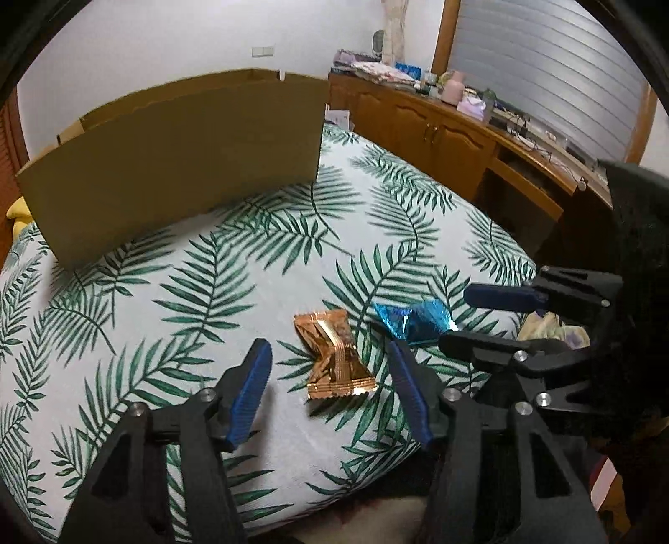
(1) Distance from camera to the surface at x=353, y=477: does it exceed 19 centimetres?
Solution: no
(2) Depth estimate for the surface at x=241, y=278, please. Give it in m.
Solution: The camera is 0.185 metres from the surface at x=241, y=278.
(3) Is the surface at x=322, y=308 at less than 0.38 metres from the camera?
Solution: yes
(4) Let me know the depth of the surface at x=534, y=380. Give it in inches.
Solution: Looks like 3.3 inches.
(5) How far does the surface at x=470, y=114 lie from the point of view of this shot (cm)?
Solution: Maybe 107.3 centimetres.
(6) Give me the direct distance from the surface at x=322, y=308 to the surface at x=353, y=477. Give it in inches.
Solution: It comes to 4.4 inches.
